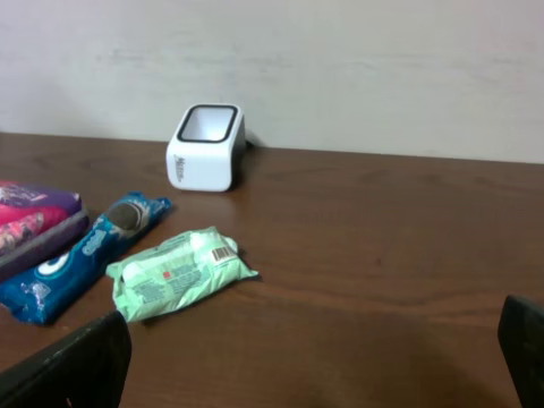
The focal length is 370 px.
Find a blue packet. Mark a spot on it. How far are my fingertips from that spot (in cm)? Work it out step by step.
Where the fingertips would meet: pixel (304, 337), depth ≈ 9.5 cm
Blue packet: pixel (40, 292), depth ≈ 30.3 cm
Forward = object depth - fingertip depth = 30.3 - 9.5 = 20.8 cm
Right of the fingertips ≈ -22.0 cm
Down from the fingertips ≈ 4.0 cm
Total distance = √(forward² + right² + down²) = √(20.8² + (-22.0)² + 4.0²) = 30.5 cm
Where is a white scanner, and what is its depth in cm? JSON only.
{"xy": [206, 147], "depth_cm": 47.1}
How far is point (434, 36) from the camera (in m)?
0.501
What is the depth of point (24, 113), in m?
0.673
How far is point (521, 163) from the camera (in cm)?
57.0
